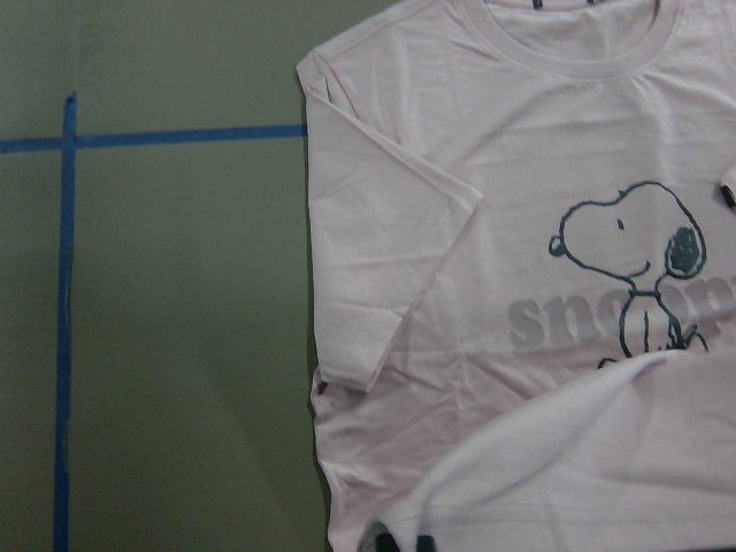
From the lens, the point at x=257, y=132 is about 0.41 m away.
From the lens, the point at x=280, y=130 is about 0.42 m away.
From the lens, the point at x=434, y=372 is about 0.39 m away.
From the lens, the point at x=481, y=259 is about 0.40 m away.
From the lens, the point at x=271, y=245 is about 0.40 m away.
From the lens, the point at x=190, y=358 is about 0.38 m away.
